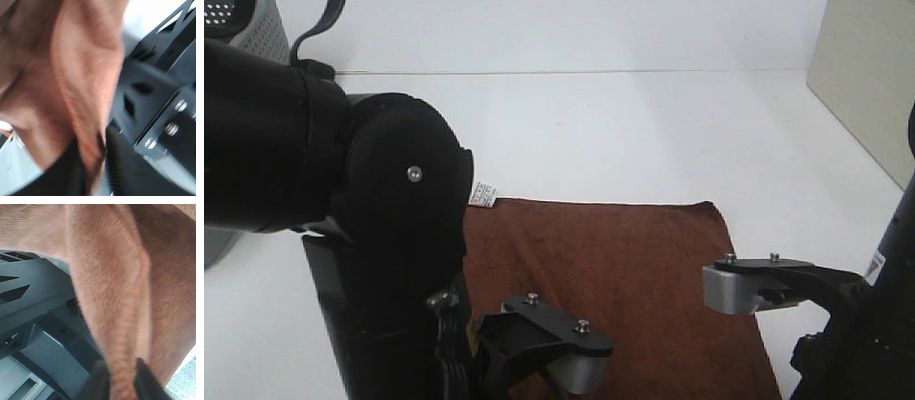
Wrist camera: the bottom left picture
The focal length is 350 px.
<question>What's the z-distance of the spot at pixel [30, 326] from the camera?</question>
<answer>~28.9 cm.</answer>
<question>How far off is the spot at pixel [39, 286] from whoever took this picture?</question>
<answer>~31.1 cm.</answer>
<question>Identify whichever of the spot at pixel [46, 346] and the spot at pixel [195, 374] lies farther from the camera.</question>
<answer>The spot at pixel [195, 374].</answer>
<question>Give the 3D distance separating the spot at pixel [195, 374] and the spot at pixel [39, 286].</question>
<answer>~97.9 cm.</answer>
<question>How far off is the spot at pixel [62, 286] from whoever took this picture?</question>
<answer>~33.0 cm.</answer>
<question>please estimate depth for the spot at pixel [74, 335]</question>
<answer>~30.2 cm.</answer>
